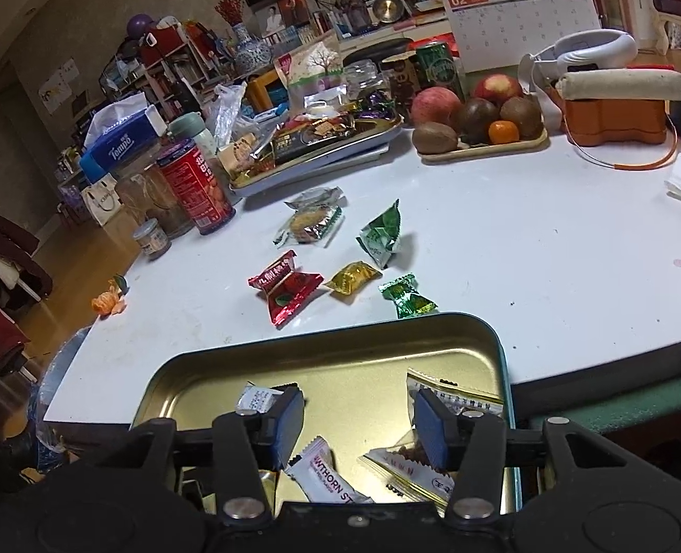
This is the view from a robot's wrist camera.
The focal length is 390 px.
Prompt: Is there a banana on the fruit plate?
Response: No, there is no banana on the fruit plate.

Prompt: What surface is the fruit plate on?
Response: It is on a white tabletop in a cluttered room.

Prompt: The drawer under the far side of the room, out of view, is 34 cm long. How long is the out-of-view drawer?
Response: The drawer is 34 cm long.

Prompt: Compute the norm of the vector from the gold metal tray at (331,361) to the point at (160,66). Use inches.
Response: 124.2 in

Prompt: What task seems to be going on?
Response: The gripper seems to be moving small wrapped snacks between the table and a metal tin.

Prompt: Between the white Hawthorn packet at (323,474) and the gold metal tray at (331,361), what's closest to the camera?
Response: The white Hawthorn packet

